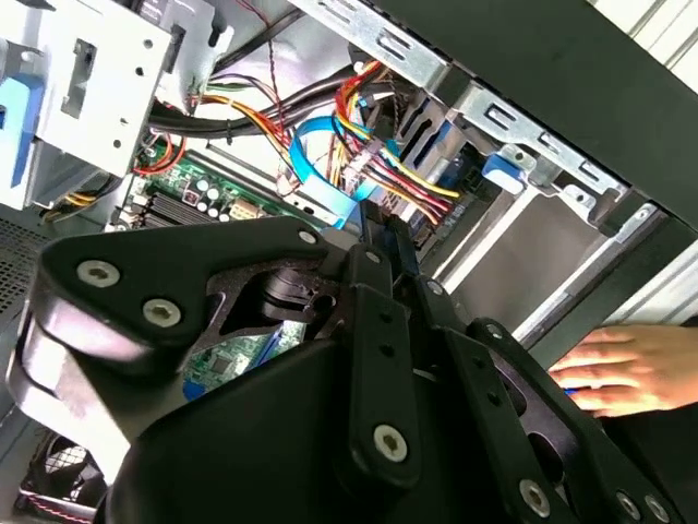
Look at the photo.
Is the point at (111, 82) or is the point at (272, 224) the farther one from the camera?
The point at (111, 82)
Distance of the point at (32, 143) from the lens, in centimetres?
~16.7 centimeters
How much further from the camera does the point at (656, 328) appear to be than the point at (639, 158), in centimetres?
~25.7 centimeters
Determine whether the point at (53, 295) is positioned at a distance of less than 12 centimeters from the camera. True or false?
True
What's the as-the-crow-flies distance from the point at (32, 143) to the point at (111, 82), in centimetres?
~4.4 centimeters
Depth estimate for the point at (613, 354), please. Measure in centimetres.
~41.3 centimeters
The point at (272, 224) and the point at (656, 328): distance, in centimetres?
~45.3 centimeters
